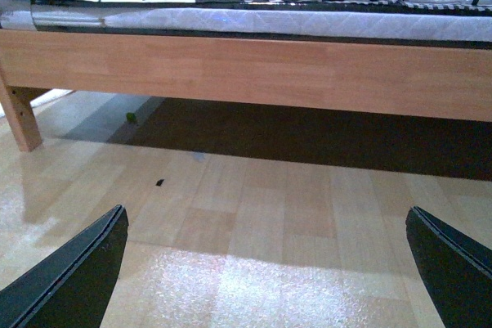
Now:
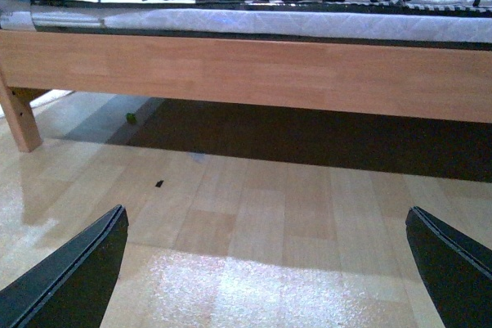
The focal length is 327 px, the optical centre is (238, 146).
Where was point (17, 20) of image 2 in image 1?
[18, 20]
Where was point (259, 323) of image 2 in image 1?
[259, 321]
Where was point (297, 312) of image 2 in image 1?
[298, 310]
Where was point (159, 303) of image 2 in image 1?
[160, 300]
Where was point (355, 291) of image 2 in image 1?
[355, 289]
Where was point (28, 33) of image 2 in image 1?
[28, 32]
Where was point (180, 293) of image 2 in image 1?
[180, 291]
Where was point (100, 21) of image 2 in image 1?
[101, 21]
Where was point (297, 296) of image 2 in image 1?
[297, 294]
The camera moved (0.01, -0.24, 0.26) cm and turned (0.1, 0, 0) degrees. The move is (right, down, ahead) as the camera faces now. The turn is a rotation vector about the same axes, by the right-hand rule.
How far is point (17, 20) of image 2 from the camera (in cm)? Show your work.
In image 1: (18, 20)
Lens distortion: small
Corrected for the turn = (18, 20) rotated by (-0.1, 0, 0) degrees = (18, 21)
Shift in x = 18 - 17 = 1 px, too small to triangulate
Depth: about 92.3 cm
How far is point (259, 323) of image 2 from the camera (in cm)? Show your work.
In image 1: (259, 321)
Lens distortion: small
Corrected for the turn = (259, 321) rotated by (-0.1, 0, 0) degrees = (259, 322)
Shift in y = 322 - 323 = -1 px, too small to triangulate
Depth: about 61.5 cm
